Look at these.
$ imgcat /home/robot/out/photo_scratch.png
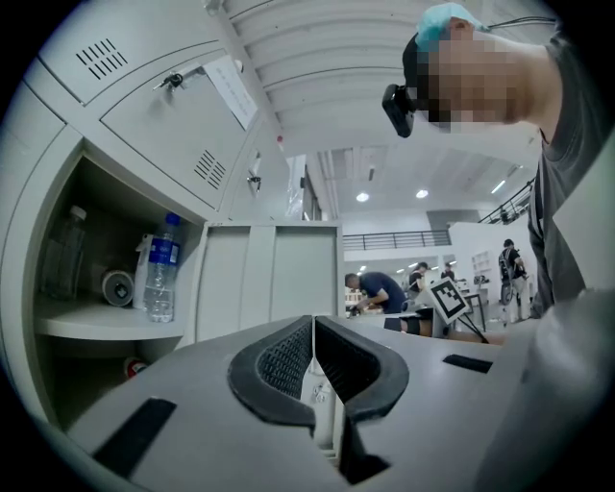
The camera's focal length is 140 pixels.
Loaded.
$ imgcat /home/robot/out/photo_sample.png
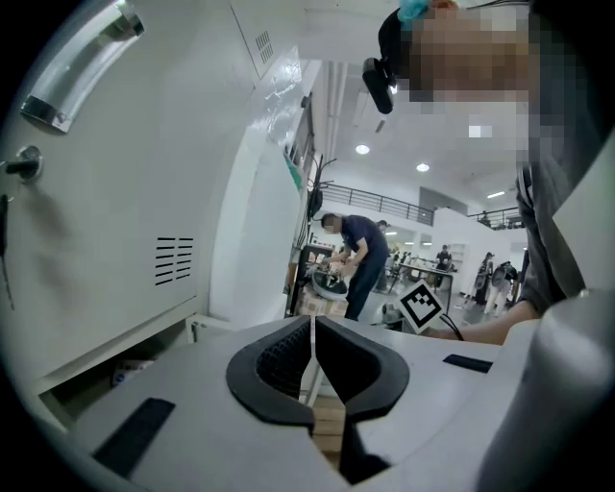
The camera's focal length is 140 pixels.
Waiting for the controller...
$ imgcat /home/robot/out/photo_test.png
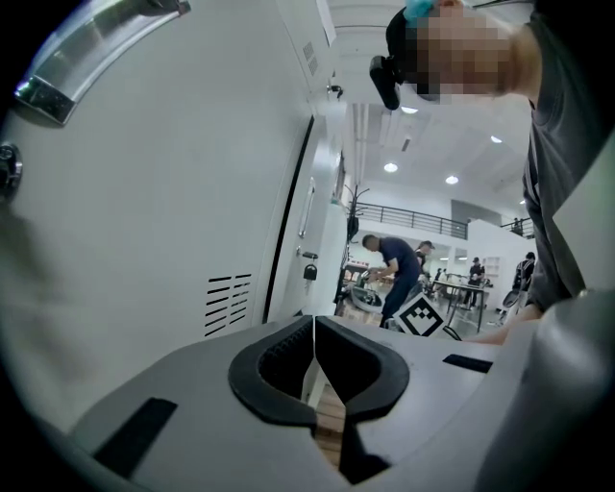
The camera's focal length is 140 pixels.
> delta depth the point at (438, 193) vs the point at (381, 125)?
165.0 centimeters
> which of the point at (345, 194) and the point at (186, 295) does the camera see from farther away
the point at (345, 194)
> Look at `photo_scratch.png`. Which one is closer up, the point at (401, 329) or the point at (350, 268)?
the point at (401, 329)
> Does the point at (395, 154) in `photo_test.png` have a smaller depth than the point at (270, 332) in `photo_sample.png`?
nope
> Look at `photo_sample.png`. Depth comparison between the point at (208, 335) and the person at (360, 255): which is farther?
the person at (360, 255)
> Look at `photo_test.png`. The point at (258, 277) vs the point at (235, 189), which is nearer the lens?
the point at (235, 189)
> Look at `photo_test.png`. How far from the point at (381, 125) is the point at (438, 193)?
400.8 centimeters
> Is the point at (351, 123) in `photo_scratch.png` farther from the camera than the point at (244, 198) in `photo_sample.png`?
yep
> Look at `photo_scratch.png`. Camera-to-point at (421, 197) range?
499.2 centimeters
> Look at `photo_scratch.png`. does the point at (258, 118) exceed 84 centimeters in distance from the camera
nope
